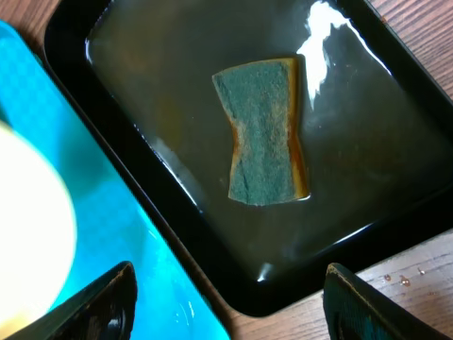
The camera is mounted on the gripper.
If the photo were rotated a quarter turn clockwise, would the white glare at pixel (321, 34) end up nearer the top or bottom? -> Bottom
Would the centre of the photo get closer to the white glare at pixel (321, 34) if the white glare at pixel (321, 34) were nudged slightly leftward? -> Yes
